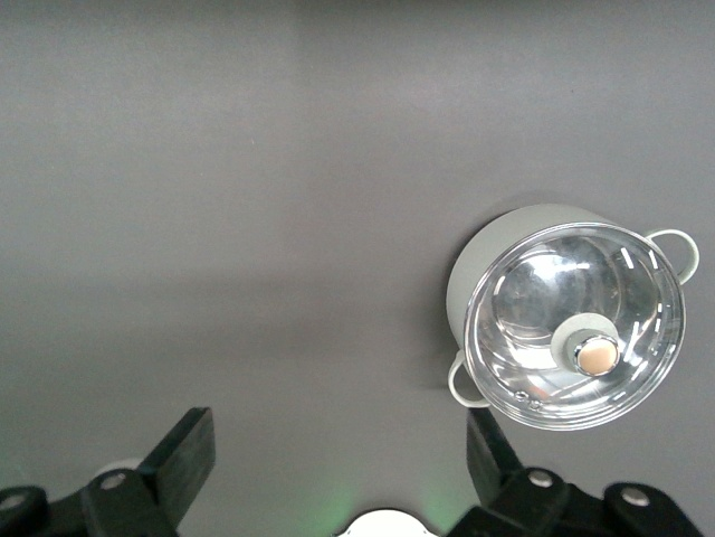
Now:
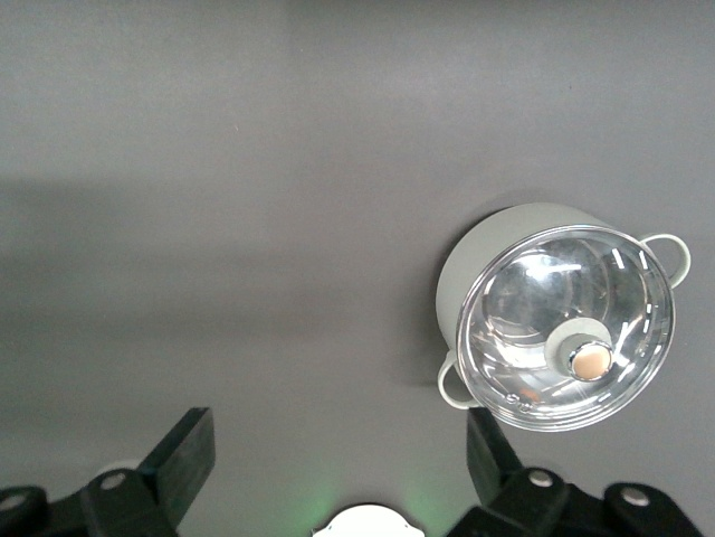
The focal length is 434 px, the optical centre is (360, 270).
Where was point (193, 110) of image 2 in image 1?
[212, 126]
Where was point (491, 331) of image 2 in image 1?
[501, 332]
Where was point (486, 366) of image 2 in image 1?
[495, 365]
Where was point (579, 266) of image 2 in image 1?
[587, 265]
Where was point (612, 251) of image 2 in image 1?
[621, 249]
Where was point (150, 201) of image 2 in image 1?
[173, 213]
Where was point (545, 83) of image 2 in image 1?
[547, 88]
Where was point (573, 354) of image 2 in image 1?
[578, 348]
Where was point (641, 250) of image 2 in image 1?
[649, 247]
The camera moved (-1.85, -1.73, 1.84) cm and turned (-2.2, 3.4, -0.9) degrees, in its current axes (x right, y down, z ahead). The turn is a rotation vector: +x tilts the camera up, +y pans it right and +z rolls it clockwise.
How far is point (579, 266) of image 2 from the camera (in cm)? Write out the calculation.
In image 1: (587, 265)
Lens distortion: small
With the camera's turn undone = (587, 265) rotated by (2.2, -3.4, 0.9) degrees = (556, 252)
Parallax in x = 556 − 579 = -23 px
Pixels from centre = 556 − 360 = 196 px
Depth = (focal length × move right − pixels from centre × move ahead) ÷ parallax = (434 × (-1.85) − 196 × 1.84) ÷ (-23) = (-802.9 − 360.64) ÷ (-23) = -1163.54 ÷ (-23) = 50.6 cm
